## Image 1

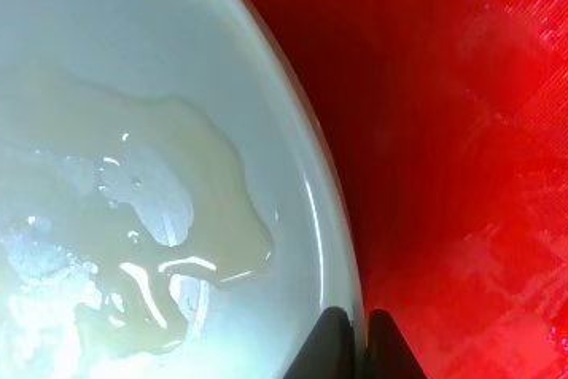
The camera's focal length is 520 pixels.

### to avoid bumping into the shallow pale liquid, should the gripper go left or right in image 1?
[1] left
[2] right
2

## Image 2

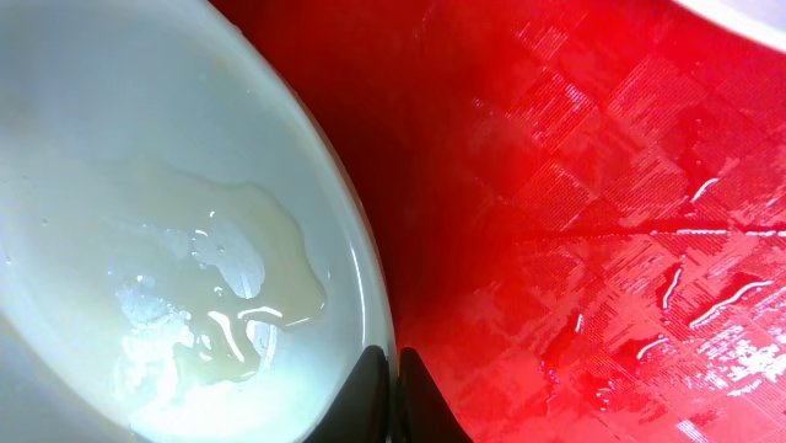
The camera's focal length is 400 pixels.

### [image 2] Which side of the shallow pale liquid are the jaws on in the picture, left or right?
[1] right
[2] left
1

